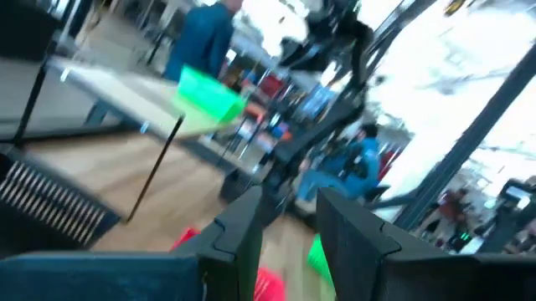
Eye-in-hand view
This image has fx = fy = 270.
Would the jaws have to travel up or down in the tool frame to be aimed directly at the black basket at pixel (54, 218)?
Down.
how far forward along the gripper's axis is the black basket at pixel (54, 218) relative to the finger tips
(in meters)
0.168 m.
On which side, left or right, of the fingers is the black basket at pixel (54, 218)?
Left.
